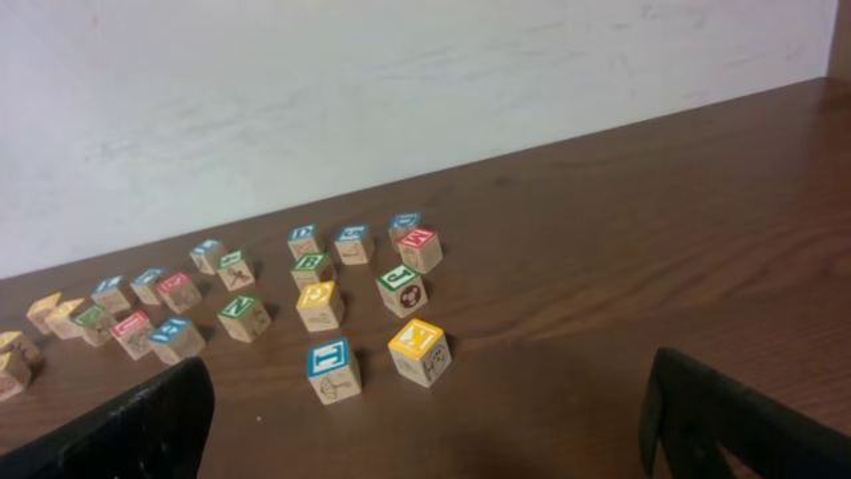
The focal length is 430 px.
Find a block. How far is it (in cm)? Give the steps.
Pixel: (418, 346)
Opposite edges: (399, 332), (441, 370)
Apparent span = sqrt((441 - 399)^2 + (370 - 332)^2) = 57 px
Real span ≈ 4.0 cm
Distance from the camera = focal length * real span / apparent span = 430 * 4.0 / 57 = 30.2 cm
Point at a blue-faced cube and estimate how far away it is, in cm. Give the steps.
Pixel: (176, 339)
Opposite edges: (158, 356), (194, 327)
Apparent span = sqrt((194 - 158)^2 + (356 - 327)^2) = 46 px
Real span ≈ 3.9 cm
Distance from the camera = focal length * real span / apparent span = 430 * 3.9 / 46 = 36.5 cm
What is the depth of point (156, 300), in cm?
48.5
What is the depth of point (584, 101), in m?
0.584
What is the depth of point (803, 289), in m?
0.297
